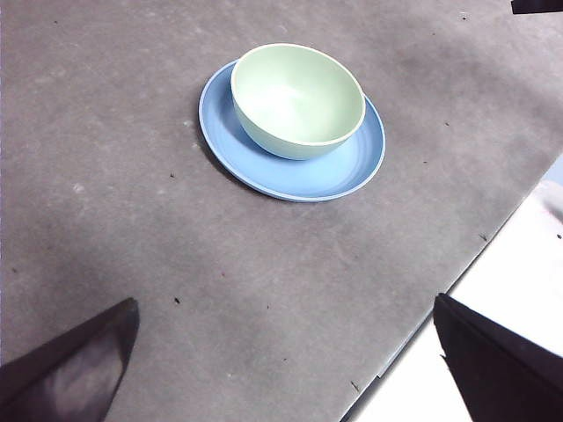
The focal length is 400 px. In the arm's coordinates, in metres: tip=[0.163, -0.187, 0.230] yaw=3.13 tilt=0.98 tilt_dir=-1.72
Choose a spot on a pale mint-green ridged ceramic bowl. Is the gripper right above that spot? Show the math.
Pale mint-green ridged ceramic bowl: at (297, 100)
Going straight down, the gripper lands at: (235, 413)
Gap right in the picture ≈ 0.047 m
Gap up in the picture ≈ 0.323 m
Picture right, in the arm's axes = (cos(yaw), sin(yaw)) = (cos(3.13), sin(3.13)) = (-1.000, 0.012)
Picture up, in the arm's axes = (-sin(yaw), cos(yaw)) = (-0.012, -1.000)
Move = gap right × picture right + gap up × picture up = 0.047 × (-1.000, 0.012) + 0.323 × (-0.012, -1.000) = (-0.051, -0.322) m
New position = tip + move = (0.163, -0.187) + (-0.051, -0.322) = (0.112, -0.509) m
Distance to move = √((-0.051)² + (-0.322)²) = 0.326 m
Lined up (within 0.02 m)? 0.326 ≥ 0.02, so no
